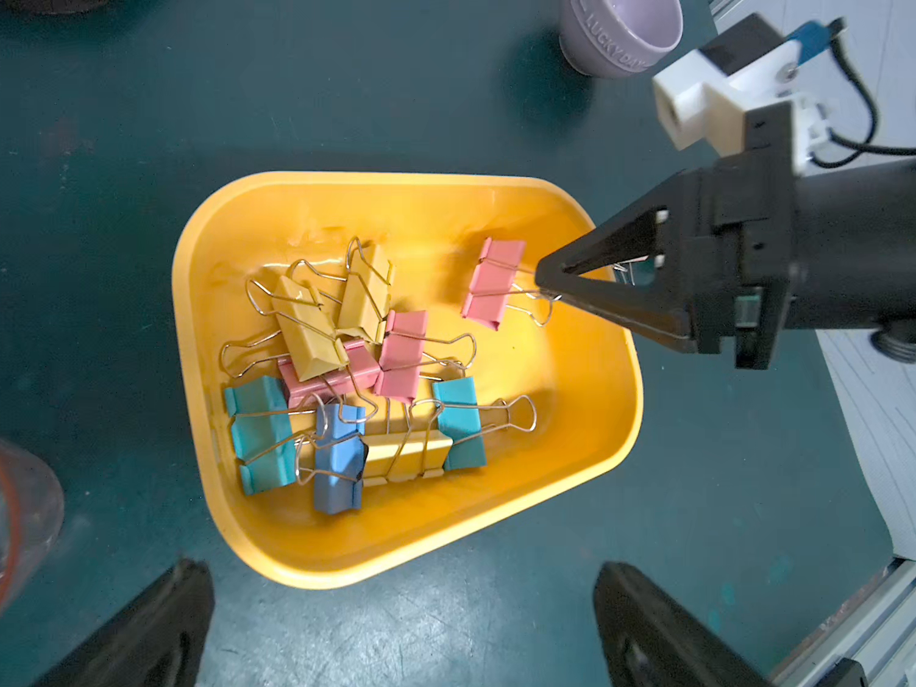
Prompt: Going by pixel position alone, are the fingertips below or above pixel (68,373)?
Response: Below.

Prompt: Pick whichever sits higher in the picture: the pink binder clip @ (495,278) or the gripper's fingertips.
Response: The pink binder clip @ (495,278).

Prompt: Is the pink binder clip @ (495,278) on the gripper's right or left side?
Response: Right.

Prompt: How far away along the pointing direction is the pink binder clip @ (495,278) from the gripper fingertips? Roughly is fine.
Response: Approximately 0.19 m.

